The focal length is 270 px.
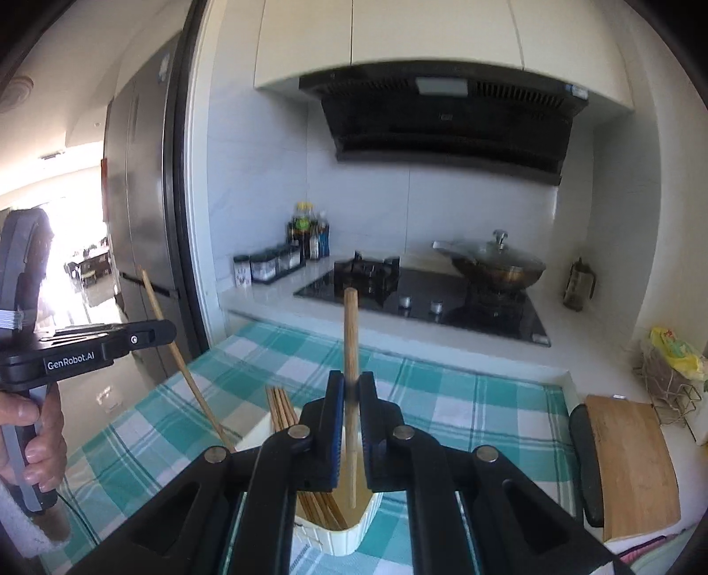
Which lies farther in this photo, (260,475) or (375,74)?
(375,74)

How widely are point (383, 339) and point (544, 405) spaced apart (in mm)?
409

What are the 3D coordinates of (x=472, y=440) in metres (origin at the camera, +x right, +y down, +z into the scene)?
(0.217, 0.237, 0.401)

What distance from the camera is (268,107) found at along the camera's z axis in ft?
2.62

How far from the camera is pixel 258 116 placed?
772 millimetres

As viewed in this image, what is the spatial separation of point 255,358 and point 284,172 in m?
0.79

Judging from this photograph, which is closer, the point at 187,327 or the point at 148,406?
the point at 148,406

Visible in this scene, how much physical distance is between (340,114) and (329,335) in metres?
0.79

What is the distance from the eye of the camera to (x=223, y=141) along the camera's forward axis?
2.227 feet

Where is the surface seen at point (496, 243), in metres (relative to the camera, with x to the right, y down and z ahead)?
(0.444, -0.186, 0.719)

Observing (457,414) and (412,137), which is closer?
(457,414)

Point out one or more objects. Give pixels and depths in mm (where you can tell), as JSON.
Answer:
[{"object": "cream holder", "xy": [354, 538], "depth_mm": 194}, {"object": "gas hob", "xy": [425, 301], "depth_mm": 781}, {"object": "fridge", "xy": [137, 248], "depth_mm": 909}, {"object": "lidded wok", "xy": [498, 263], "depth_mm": 625}, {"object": "wooden cutting board", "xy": [629, 465]}]

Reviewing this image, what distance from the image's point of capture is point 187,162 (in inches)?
23.49

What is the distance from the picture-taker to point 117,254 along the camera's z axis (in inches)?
41.92

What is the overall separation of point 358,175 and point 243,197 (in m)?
0.51

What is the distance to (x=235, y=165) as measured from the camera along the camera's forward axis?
765mm

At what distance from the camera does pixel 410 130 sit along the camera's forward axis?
2.570 ft

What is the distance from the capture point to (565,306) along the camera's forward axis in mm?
785
